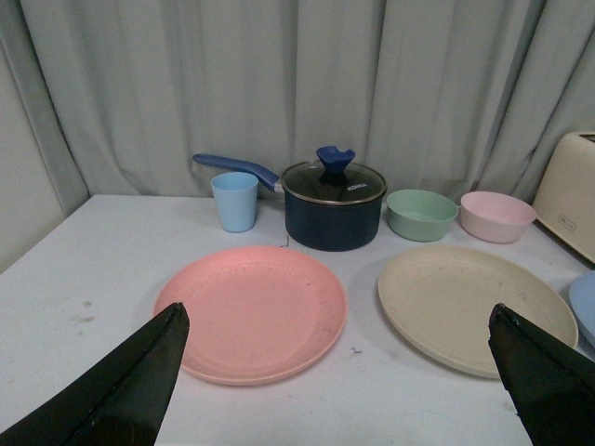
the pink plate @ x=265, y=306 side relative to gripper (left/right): left
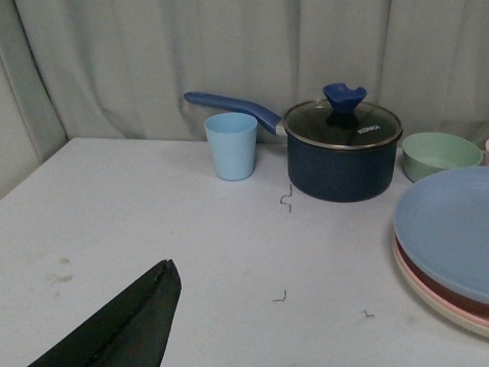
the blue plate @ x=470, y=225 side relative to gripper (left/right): right
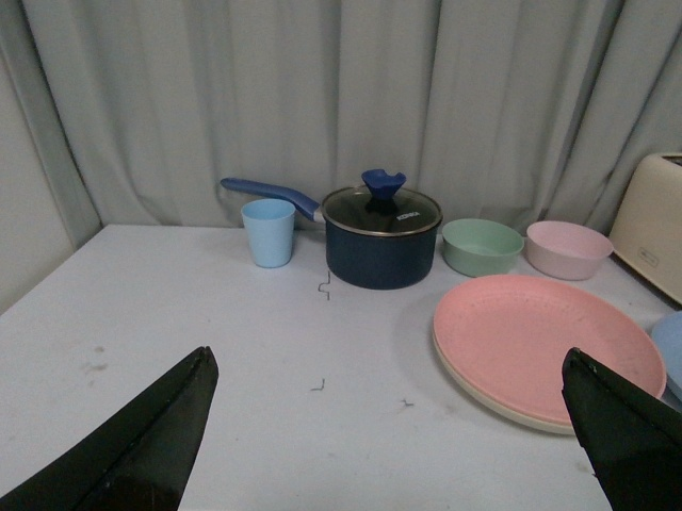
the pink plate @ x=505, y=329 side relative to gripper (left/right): right
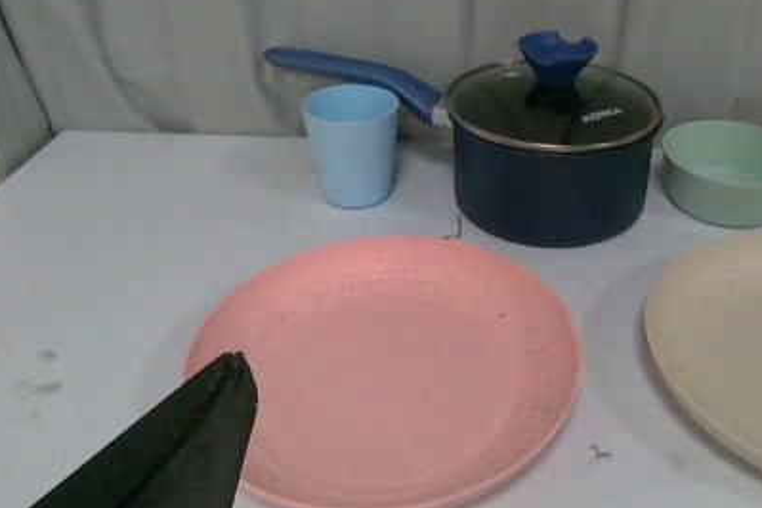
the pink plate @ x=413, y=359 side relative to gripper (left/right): left
